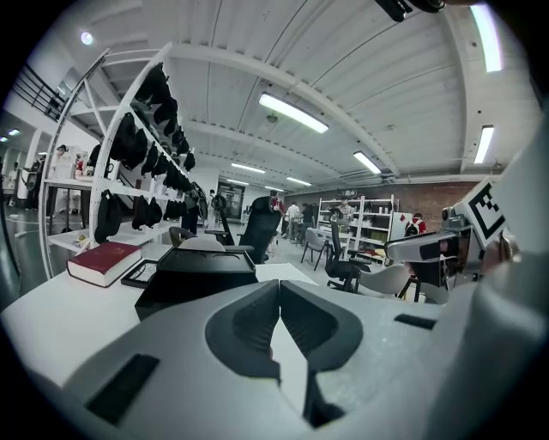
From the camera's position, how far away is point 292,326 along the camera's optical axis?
8.2cm

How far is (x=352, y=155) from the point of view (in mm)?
3058

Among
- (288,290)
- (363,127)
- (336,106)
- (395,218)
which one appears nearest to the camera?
(288,290)

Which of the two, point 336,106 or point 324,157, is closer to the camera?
point 336,106

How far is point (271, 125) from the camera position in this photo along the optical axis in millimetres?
2439

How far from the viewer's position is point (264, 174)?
15.583 ft

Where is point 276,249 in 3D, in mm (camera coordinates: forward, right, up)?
(3536, -2, -887)

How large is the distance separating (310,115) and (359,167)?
114.68 inches

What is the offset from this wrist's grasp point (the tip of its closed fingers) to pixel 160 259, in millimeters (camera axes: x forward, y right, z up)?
(128, -282, -46)

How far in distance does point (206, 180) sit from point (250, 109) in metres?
3.176

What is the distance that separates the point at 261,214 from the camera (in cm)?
122.7

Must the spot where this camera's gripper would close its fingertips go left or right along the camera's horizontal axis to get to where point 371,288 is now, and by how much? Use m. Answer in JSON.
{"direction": "right", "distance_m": 0.726}

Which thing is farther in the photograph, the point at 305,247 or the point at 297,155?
the point at 297,155

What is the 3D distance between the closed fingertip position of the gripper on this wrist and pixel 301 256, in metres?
3.294

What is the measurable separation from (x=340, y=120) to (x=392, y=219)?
2.959 m

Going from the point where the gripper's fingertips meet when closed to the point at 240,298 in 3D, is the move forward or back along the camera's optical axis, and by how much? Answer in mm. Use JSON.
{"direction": "back", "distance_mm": 42}

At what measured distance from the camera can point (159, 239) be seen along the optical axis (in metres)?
1.955

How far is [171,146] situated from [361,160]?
11.693ft

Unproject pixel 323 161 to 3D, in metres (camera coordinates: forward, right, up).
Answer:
(3.792, 1.497, 1.805)

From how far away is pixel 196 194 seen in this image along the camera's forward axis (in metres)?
2.229

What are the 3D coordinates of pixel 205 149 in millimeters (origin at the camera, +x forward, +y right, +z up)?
(3650, -2344, 2262)

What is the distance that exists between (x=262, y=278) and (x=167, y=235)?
2.849m

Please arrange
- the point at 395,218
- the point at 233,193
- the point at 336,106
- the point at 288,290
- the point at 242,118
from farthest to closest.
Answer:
the point at 233,193 > the point at 395,218 > the point at 242,118 > the point at 336,106 > the point at 288,290

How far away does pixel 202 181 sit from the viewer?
13.996 feet

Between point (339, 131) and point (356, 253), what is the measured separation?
2368mm

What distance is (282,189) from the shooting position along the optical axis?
17.023ft

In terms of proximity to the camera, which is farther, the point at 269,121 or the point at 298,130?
the point at 298,130
